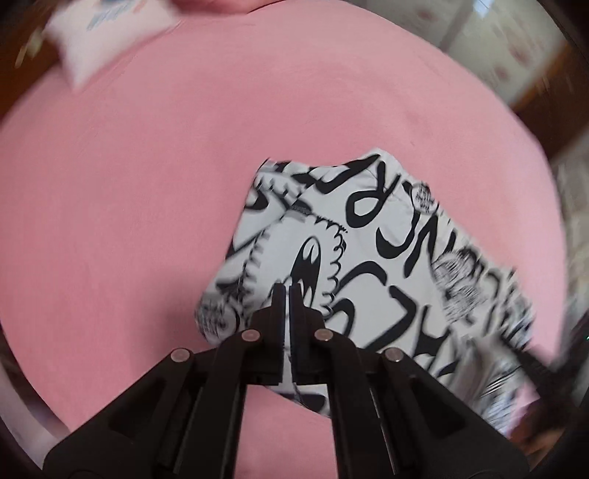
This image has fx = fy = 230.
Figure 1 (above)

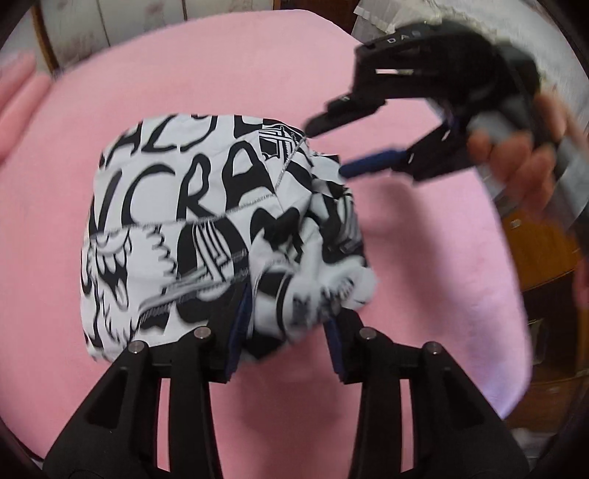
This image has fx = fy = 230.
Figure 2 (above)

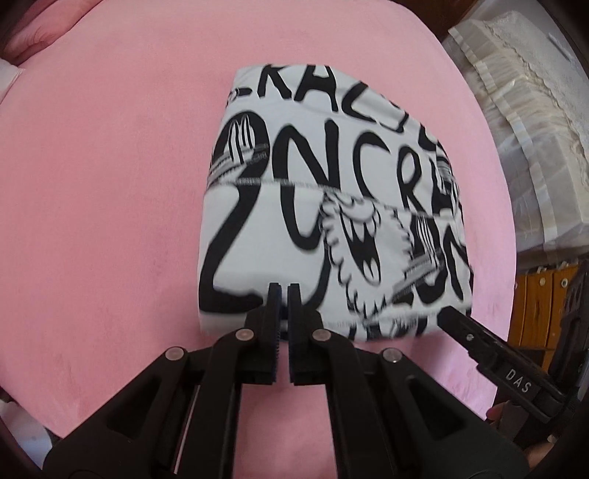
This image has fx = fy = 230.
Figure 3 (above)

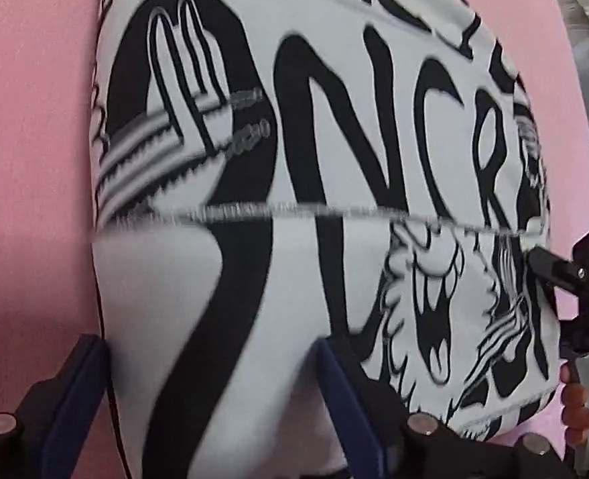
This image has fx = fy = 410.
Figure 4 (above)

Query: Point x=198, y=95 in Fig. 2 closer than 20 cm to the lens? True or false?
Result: false
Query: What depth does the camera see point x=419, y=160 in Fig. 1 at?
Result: about 36.9 cm
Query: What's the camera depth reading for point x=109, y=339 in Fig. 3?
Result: about 19.7 cm
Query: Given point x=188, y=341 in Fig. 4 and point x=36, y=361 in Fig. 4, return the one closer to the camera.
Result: point x=188, y=341 in Fig. 4
